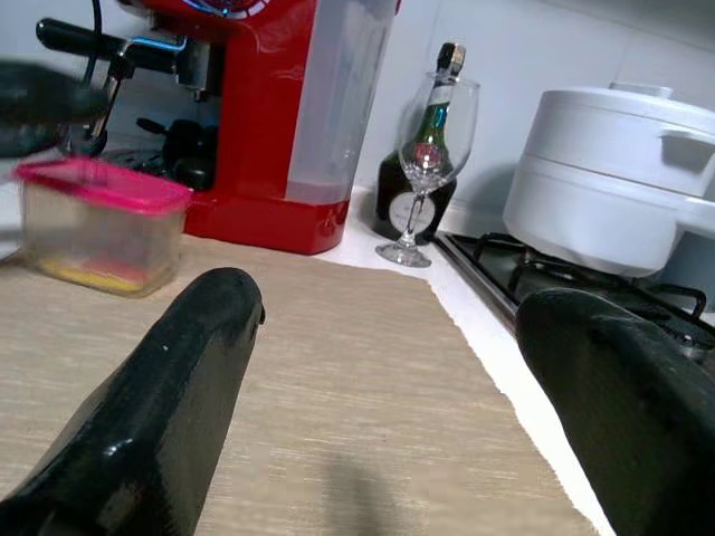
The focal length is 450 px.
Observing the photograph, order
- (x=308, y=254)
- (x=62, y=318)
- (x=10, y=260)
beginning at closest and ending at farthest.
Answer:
(x=62, y=318) → (x=10, y=260) → (x=308, y=254)

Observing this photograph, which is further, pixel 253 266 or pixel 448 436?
pixel 253 266

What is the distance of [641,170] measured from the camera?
446 mm

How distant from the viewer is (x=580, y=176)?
47.0cm

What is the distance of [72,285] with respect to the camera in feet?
0.953

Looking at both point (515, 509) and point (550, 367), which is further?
point (515, 509)

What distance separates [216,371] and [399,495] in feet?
0.471

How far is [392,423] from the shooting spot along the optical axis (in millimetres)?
230

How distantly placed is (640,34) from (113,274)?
768 mm

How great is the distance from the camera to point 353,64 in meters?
0.414

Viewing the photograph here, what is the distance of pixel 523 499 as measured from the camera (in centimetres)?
19.9

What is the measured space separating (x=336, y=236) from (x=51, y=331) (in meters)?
0.306

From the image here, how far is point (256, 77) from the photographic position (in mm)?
390

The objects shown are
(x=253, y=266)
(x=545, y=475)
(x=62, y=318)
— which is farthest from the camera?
(x=253, y=266)

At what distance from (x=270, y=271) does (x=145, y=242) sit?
0.392ft

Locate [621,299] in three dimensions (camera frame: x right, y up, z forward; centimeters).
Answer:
(27.2, -3.9, 46.8)

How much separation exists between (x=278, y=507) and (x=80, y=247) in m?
0.219

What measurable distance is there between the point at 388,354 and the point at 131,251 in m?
0.180

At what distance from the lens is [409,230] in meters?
0.534

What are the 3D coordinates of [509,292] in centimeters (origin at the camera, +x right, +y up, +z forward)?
(15.2, -3.0, 45.7)

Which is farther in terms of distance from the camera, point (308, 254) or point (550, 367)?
point (308, 254)

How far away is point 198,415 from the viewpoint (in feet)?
0.218

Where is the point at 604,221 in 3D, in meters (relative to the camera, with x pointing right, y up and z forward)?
(0.254, 0.043, 0.466)
